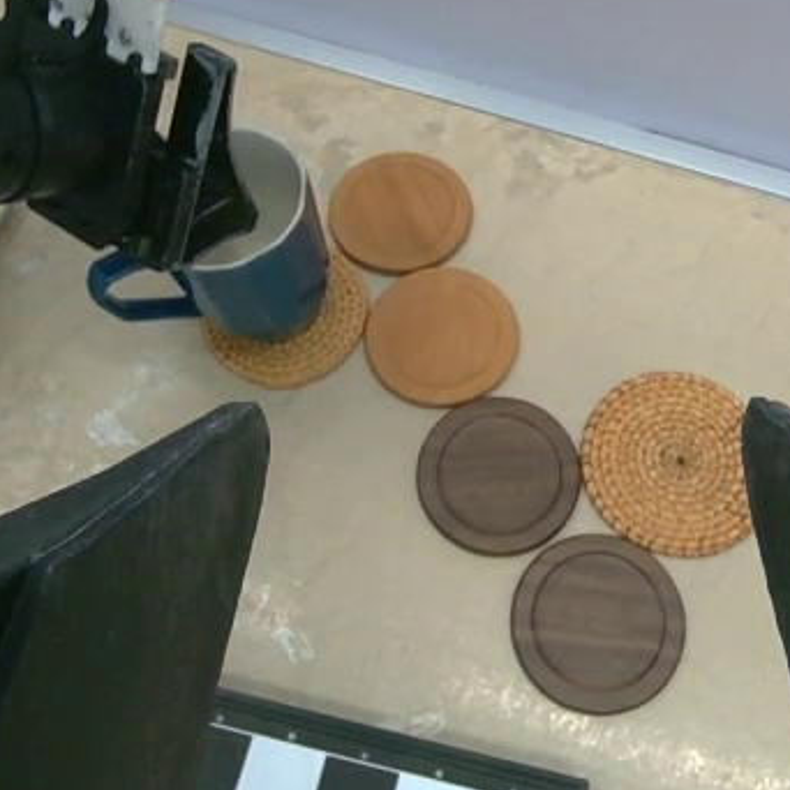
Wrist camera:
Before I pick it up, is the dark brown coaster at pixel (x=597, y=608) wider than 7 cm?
yes
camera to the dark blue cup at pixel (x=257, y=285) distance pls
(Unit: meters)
0.452 m from the camera.
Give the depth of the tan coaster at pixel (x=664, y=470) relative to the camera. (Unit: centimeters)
Its depth is about 50.8 cm.
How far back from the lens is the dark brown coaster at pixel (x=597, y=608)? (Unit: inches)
Depth: 18.6 in.
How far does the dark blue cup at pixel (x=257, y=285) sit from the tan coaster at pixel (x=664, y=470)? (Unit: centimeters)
Around 24.1 cm, point to point.
